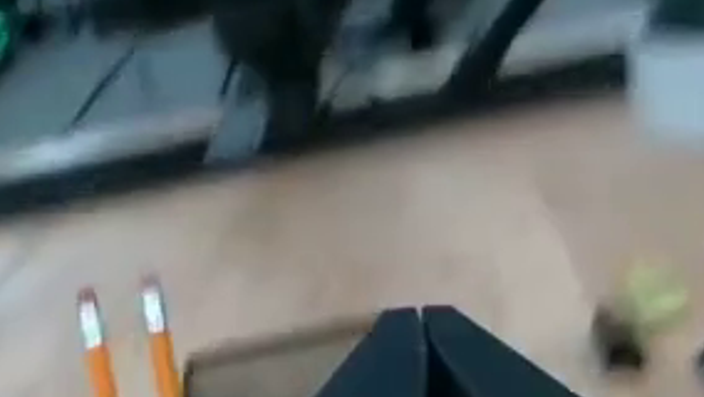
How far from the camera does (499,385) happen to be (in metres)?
0.080

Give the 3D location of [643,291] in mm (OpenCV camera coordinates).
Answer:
(157, 50, 435)

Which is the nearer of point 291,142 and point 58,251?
point 58,251

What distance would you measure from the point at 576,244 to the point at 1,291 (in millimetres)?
424

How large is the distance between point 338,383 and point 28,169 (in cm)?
77.4

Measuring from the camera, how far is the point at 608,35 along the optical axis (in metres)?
0.752

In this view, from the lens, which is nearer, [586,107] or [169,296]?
[169,296]

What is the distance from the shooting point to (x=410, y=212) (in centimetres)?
58.1

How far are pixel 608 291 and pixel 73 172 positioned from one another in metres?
0.512

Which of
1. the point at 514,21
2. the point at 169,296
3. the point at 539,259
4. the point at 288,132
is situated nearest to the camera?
the point at 539,259

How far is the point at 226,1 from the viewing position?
0.474 metres

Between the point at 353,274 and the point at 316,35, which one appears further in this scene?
the point at 316,35

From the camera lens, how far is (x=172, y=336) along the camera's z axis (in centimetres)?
50.6

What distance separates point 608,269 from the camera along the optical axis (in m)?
0.467

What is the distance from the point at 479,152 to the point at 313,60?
0.162 meters

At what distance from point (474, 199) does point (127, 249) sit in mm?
271

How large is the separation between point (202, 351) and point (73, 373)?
3.29 inches

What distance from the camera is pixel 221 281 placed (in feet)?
1.801

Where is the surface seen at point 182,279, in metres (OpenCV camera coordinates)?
(-0.120, 0.057, 0.564)

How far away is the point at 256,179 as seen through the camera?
69.1 cm

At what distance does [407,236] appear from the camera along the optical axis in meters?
0.549

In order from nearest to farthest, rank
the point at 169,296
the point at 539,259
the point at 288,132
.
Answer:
1. the point at 539,259
2. the point at 169,296
3. the point at 288,132

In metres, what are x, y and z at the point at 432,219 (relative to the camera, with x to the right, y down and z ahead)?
(0.056, 0.015, 0.562)
